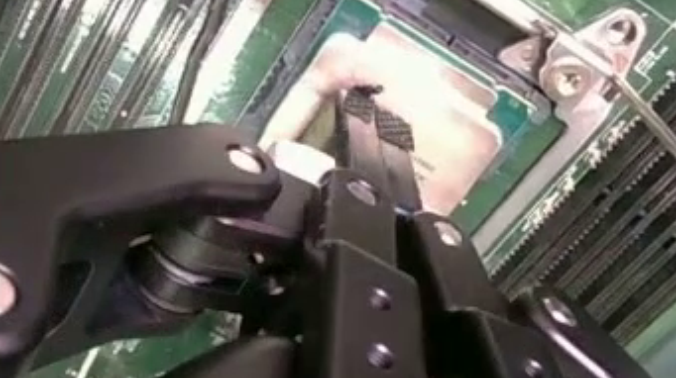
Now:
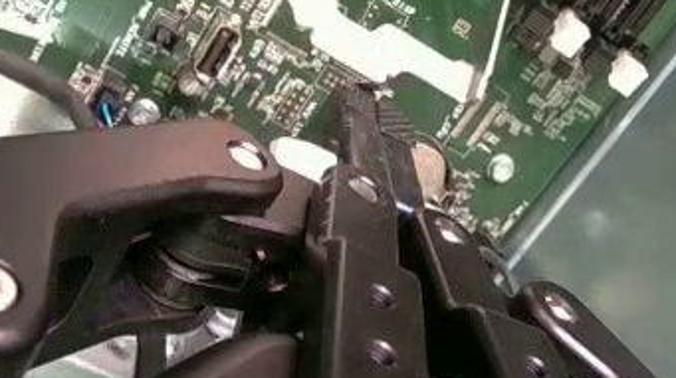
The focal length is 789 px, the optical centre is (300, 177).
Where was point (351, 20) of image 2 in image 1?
out of view
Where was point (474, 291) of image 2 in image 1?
on the gripper
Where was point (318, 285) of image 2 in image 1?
on the gripper
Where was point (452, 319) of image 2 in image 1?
on the gripper
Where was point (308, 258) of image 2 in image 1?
on the gripper
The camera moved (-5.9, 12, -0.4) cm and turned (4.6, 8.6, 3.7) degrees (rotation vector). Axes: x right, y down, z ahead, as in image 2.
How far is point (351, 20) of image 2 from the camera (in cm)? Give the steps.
Same point in image 1: out of view, so can't triangulate
Depth by eye: about 20.1 cm
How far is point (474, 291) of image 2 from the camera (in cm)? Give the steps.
Same point in image 1: it moves with the camera, so can't triangulate
Depth by eye: about 11.8 cm
